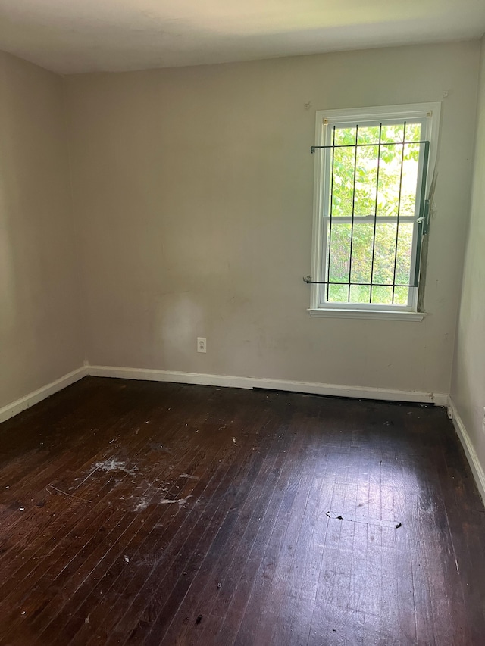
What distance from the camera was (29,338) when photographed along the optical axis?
130 inches

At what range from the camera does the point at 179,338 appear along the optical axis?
12.1 ft

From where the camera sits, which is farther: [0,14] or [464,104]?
[464,104]

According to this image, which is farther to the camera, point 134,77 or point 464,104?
point 134,77

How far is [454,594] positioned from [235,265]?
8.10 ft

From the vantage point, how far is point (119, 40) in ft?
9.03

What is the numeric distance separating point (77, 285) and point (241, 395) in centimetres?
170

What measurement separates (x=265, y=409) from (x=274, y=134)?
199cm

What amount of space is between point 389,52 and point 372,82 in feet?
0.64

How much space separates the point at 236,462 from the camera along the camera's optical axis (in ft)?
8.24

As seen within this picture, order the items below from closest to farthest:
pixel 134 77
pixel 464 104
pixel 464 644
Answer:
pixel 464 644
pixel 464 104
pixel 134 77

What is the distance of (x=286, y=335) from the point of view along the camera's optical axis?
3449mm

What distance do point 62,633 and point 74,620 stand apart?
5 cm

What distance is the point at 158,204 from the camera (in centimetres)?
349

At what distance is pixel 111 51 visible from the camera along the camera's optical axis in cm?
293

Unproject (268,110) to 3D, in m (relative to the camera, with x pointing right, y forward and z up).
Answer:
(0.19, 3.15, 1.52)

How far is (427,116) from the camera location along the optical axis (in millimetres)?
2910

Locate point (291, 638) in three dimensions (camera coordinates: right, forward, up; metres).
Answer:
(0.16, 1.45, -1.04)

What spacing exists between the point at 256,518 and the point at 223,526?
0.16m

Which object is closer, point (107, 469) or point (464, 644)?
point (464, 644)

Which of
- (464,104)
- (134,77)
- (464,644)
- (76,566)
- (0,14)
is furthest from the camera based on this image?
(134,77)

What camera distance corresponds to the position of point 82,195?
363cm

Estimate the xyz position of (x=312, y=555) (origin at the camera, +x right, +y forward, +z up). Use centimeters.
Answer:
(29, 181, -95)
